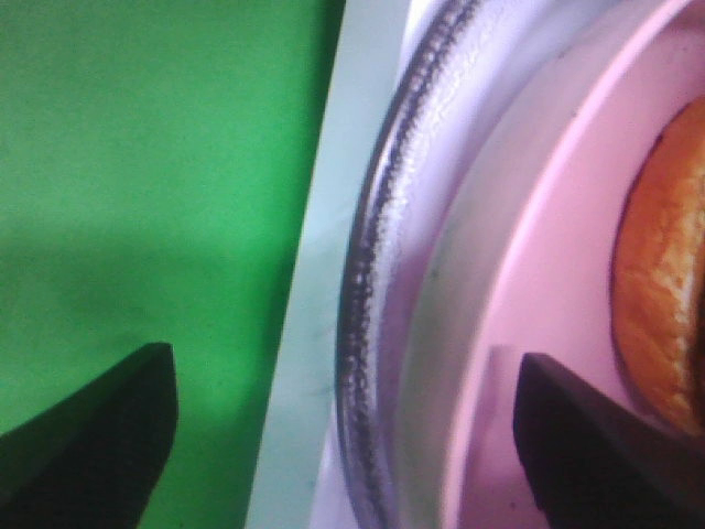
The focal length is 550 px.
* **direct distance the burger at pixel (660, 297)–the pink plate at pixel (528, 332):** 3.4 cm
* **the spot at (490, 382) / the spot at (567, 475) distance:** 3.8 cm
* **the pink plate at pixel (528, 332) distance from viewpoint:** 14.2 cm
